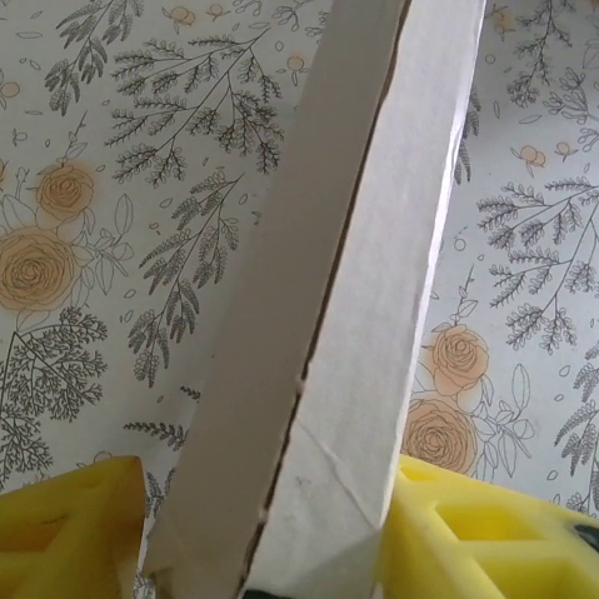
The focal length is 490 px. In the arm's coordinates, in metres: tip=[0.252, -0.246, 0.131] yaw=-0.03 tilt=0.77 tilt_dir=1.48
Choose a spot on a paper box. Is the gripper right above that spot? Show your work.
Paper box: pixel (279, 498)
Going straight down, the gripper lands at: (252, 477)
Error right in the picture ≈ 0.003 m
Error up in the picture ≈ -0.001 m
Picture right, in the arm's axes = (cos(yaw), sin(yaw)) = (cos(-0.03), sin(-0.03)) = (1.000, -0.030)
Picture up, in the arm's axes = (-sin(yaw), cos(yaw)) = (0.030, 1.000)
Move = error right · picture right + error up · picture up = 0.003 · (1.000, -0.030) + (-0.001) · (0.030, 1.000) = (0.003, -0.001) m
Goal = tip + move = (0.252, -0.246) + (0.003, -0.001) = (0.255, -0.247) m
Length of the move = √(0.003² + (-0.001)²) = 0.003 m
Lined up (within 0.02 m)? 0.003 < 0.02, so yes
